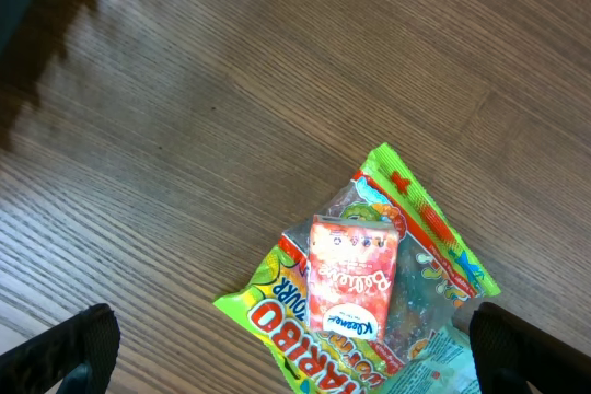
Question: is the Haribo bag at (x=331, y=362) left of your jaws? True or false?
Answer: False

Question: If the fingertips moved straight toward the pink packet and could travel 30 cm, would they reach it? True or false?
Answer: True

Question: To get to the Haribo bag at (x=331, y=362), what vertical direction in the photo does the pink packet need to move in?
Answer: down

